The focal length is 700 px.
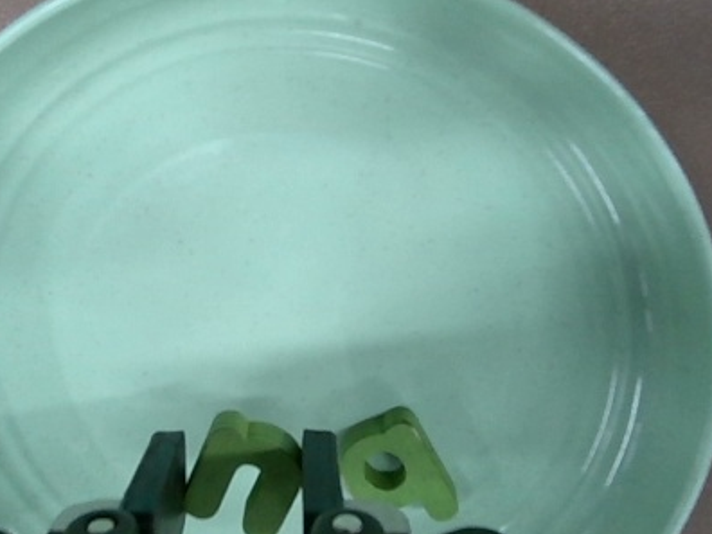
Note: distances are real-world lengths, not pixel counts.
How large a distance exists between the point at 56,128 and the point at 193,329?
0.06m

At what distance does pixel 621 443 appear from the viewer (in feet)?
0.59

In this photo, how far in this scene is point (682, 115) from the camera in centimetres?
17.1

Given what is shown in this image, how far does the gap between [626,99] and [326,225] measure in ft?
0.23

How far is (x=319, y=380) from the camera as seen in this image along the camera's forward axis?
0.18m

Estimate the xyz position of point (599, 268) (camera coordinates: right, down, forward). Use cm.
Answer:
(5.7, 0.0, 17.1)

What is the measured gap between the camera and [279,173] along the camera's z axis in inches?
6.56

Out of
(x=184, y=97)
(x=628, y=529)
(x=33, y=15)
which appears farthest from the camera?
(x=628, y=529)

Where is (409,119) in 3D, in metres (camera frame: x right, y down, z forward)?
(0.012, -0.034, 0.162)

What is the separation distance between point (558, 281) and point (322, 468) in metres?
0.07

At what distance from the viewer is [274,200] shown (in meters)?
0.17

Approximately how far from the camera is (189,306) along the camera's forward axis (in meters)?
0.18

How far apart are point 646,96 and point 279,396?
11.7 centimetres

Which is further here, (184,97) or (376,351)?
(376,351)

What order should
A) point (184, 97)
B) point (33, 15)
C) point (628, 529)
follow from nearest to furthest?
point (33, 15), point (184, 97), point (628, 529)

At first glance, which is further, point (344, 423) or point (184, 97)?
point (344, 423)

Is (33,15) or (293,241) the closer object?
(33,15)

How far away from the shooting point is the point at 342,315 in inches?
7.04

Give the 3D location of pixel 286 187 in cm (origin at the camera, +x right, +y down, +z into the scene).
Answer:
(-1.7, -1.9, 16.8)

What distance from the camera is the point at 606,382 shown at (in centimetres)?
18.0

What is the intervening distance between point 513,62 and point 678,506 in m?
0.11

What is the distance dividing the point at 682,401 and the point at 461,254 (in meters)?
0.06

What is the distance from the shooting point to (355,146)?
16.5cm
